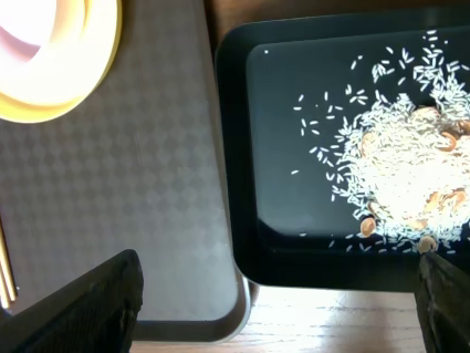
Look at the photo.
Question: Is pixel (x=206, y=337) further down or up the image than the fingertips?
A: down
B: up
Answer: A

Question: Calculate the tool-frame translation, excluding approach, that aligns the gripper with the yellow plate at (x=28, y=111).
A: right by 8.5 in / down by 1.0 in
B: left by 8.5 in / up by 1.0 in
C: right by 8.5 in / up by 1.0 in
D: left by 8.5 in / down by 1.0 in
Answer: D

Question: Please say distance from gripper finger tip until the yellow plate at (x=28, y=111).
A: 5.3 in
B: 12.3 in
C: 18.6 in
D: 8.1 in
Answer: B

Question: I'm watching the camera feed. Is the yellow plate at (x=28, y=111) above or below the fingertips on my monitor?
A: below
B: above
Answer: B

